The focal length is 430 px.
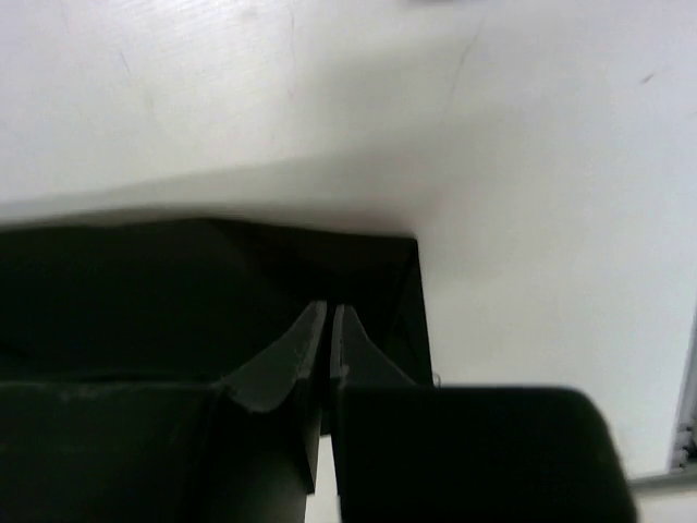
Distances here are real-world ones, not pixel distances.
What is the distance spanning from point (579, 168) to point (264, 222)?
0.20m

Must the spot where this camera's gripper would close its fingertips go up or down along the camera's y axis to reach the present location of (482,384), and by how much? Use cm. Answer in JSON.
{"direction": "down", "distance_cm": 7.9}

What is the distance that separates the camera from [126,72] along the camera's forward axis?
224 mm

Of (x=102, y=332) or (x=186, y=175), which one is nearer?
(x=186, y=175)

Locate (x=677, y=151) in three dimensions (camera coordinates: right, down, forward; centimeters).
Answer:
(19.7, -7.0, 25.3)

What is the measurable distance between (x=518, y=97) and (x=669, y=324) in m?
0.22

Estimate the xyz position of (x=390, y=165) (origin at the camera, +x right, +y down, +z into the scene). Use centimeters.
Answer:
(2.5, -6.1, 25.3)

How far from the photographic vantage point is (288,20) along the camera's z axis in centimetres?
21.3

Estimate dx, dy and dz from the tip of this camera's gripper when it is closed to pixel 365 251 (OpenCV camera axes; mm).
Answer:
(17, -28, 131)

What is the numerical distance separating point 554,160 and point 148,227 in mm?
254

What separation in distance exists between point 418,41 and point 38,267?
27.1cm

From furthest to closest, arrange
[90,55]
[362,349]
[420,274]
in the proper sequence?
[420,274]
[90,55]
[362,349]

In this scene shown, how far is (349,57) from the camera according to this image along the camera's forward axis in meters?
0.22

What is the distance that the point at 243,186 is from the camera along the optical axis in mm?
258

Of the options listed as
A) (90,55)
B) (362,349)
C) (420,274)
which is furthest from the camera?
(420,274)

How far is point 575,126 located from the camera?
24.4cm

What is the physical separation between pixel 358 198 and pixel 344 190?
0.034 feet

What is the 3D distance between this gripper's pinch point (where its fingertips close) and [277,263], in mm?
140

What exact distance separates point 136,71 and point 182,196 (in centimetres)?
7.2

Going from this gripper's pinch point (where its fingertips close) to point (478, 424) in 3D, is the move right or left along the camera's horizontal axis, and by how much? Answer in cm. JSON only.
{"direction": "right", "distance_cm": 1.6}

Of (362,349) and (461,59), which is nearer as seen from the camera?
(362,349)

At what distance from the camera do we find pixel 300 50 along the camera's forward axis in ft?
0.72

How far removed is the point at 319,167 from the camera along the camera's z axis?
0.831 feet

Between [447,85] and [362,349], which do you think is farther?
[447,85]

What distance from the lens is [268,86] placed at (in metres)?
0.23

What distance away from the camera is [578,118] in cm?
24.1

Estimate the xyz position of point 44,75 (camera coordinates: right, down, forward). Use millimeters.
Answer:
(-162, -102, 224)
